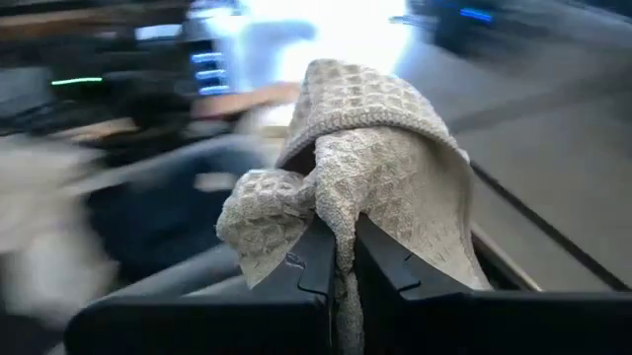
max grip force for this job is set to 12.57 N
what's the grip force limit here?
12.57 N
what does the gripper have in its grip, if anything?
a beige waffle-textured cloth
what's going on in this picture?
a black gripper has hold of a bunched-up beige waffle-textured cloth, with a blurry indoor scene behind it.
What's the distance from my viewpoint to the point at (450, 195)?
Around 14.3 centimeters
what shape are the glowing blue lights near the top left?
they look like short, slightly curved bars stacked one above another.
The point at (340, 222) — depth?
Around 9.0 centimeters
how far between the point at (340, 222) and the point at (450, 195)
Around 7.5 centimeters
